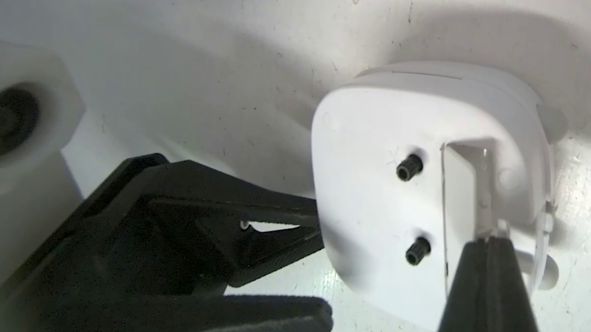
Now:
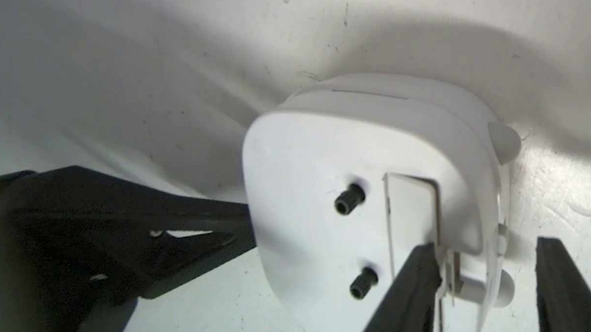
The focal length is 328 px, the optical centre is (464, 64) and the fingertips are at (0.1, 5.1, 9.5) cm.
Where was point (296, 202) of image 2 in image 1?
[358, 173]
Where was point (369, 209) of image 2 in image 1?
[426, 179]
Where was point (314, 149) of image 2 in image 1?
[377, 122]
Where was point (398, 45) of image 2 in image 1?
[458, 39]
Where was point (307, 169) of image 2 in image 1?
[370, 141]
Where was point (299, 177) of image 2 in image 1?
[362, 149]
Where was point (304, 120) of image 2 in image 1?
[369, 94]
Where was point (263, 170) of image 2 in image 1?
[330, 143]
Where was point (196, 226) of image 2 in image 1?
[286, 220]
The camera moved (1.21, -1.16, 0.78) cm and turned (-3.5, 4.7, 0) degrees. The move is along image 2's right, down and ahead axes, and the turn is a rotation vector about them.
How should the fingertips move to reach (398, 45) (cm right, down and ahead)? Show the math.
Match in image 1: (458, 39)
Lens distortion: small
With the camera's turn undone = (458, 39) rotated by (3.5, -4.7, 0) degrees = (431, 19)
Disparity in x = 431 − 398 = 33 px
Pixels from centre = 431 − 464 = -33 px
Depth = (focal length × move right − pixels from centre × move ahead) / disparity = (328 × 1.21 − (-33) × 0.78) / 33 = (396.88 − (-25.74)) / 33 = 422.62 / 33 = 12.8 cm
Right of the camera = (x − centre x) × depth / focal length = (398 − 464) × 12.8 / 328 = -2.6 cm
Down from the camera = (y − centre y) × depth / focal length = (45 − 64) × 12.8 / 328 = -0.7 cm
Offset = (right, down, depth) − fingertips = (-2.6, -0.7, 12.8) − (0.1, 5.1, 9.5) = (-2.7, -5.8, 3.3) cm
Between the fingers? no
